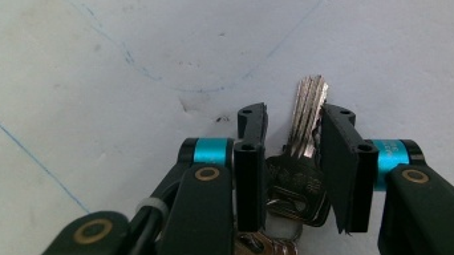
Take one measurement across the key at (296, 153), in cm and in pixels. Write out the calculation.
Physical size ≈ 4.5 cm
Edge pixels: (296, 100), (298, 220)
Apparent size = √((298 − 296)² + (220 − 100)²) = 120 px
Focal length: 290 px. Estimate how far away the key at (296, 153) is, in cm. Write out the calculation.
Depth = focal length × physical size ÷ apparent size = 290 × 4.5 ÷ 120 = 10.9 cm
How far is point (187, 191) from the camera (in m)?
0.063
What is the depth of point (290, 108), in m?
0.112
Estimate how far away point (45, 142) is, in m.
0.111
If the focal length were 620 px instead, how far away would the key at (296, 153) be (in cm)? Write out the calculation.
Depth = focal length × physical size ÷ apparent size = 620 × 4.5 ÷ 120 = 23.2 cm
